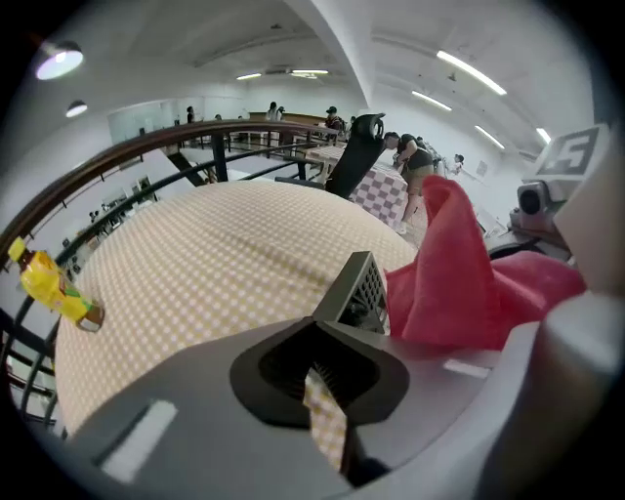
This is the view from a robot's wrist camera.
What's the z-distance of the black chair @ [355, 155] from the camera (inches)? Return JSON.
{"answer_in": 34.6}
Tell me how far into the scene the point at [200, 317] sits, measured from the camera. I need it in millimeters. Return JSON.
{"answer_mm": 198}
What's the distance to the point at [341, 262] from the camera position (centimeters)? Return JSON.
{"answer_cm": 32.7}
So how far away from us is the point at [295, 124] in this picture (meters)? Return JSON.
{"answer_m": 1.222}
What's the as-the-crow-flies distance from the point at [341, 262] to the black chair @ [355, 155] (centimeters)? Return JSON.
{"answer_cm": 88.2}
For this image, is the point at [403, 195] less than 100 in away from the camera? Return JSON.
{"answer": true}
